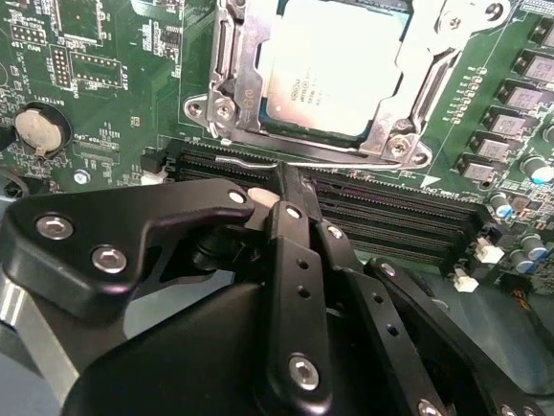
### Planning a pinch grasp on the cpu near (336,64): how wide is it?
4.6cm

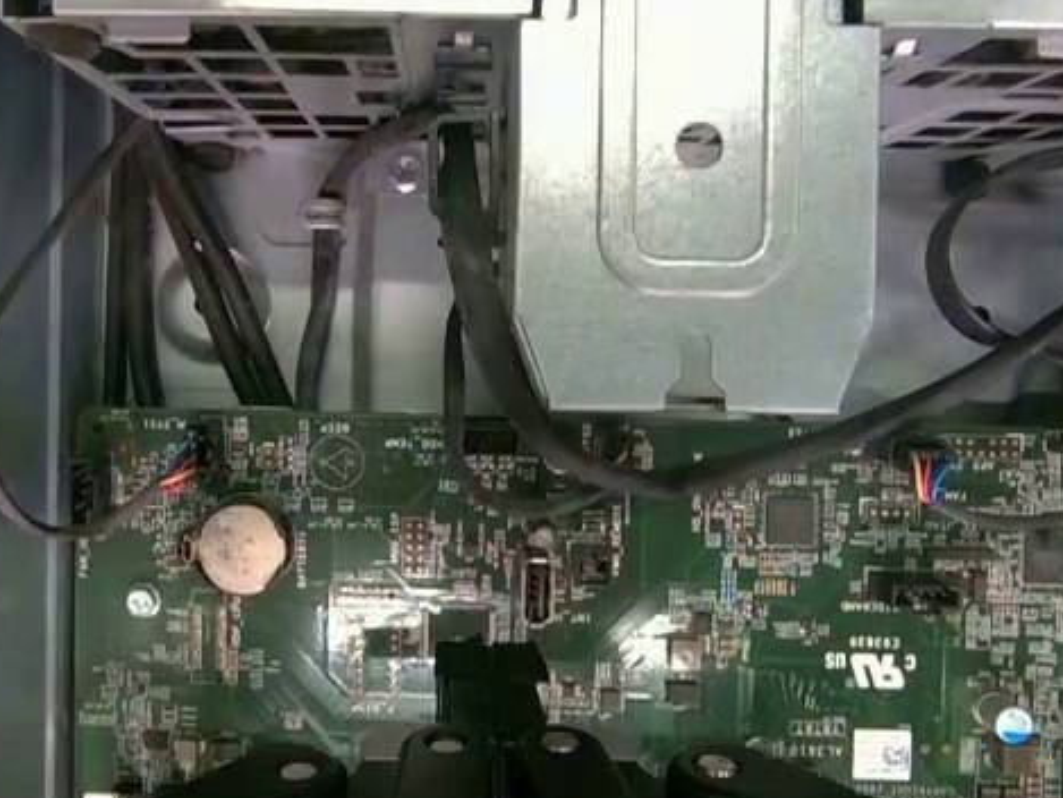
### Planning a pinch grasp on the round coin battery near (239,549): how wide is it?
2.0cm

